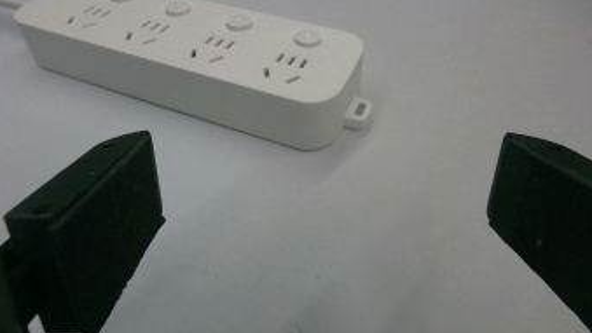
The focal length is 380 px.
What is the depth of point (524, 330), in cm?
13.6
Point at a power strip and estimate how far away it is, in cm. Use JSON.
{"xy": [254, 70], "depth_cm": 18.9}
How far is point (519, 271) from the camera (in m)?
0.15
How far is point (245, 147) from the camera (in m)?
0.20
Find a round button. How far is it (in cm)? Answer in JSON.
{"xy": [308, 39], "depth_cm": 20.5}
